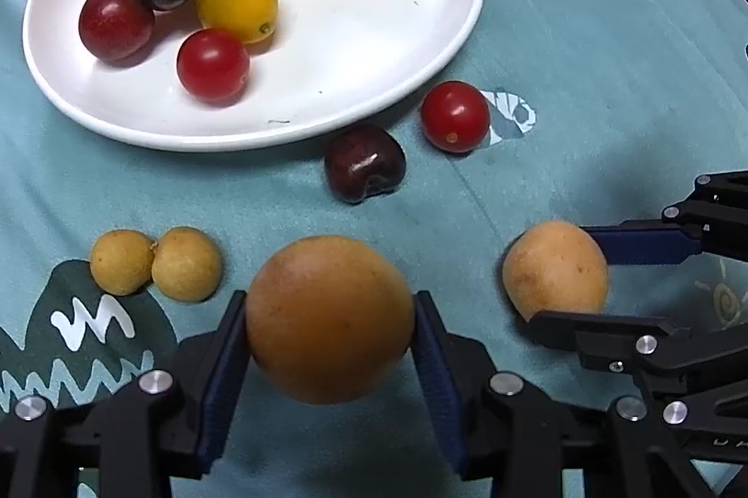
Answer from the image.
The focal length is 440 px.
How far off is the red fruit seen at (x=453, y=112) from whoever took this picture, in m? 0.169
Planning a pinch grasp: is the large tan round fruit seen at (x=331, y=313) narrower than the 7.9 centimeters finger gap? yes
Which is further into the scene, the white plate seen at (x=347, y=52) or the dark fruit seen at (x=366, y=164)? white plate
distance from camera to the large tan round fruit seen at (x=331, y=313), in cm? 9.7
